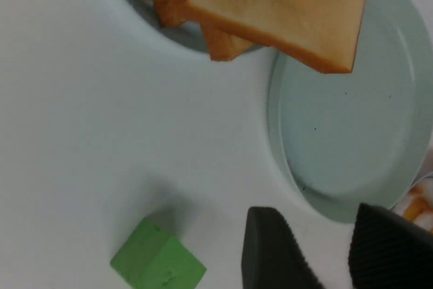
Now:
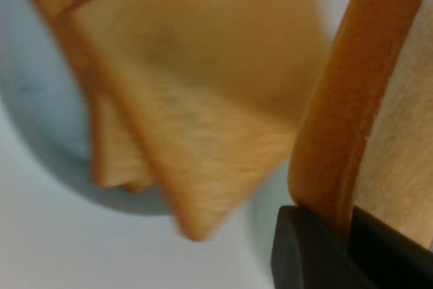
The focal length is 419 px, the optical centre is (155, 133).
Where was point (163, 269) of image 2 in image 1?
[172, 115]
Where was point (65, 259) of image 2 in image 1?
[93, 69]
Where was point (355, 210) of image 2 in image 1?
on the gripper
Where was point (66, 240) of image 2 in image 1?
[96, 52]
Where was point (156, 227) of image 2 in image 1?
[171, 75]
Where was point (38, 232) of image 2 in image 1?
[76, 35]
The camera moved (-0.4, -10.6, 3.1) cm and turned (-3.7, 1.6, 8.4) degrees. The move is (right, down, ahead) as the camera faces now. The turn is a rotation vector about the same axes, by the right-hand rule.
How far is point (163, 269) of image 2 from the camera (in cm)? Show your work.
In image 1: (172, 115)
Lens distortion: small
Corrected for the turn = (172, 115) rotated by (3.7, -1.6, -8.4) degrees = (156, 86)
Shift in y = 86 - 269 = -183 px
Pixels from centre = 86 - 133 = -47 px
Depth = (focal length * move down - pixels from centre * move ahead) / shift = (419 * (-10.6) - (-47) * 3.1) / (-183) = (-4441.4 - (-145.7)) / (-183) = -4295.7 / (-183) = 23.5 cm
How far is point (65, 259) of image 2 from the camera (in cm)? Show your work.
In image 1: (93, 69)
Lens distortion: small
Corrected for the turn = (93, 69) rotated by (3.7, -1.6, -8.4) degrees = (69, 52)
Shift in y = 52 - 259 = -207 px
Pixels from centre = 52 - 133 = -81 px
Depth = (focal length * move down - pixels from centre * move ahead) / shift = (419 * (-10.6) - (-81) * 3.1) / (-207) = (-4441.4 - (-251.1)) / (-207) = -4190.3 / (-207) = 20.2 cm
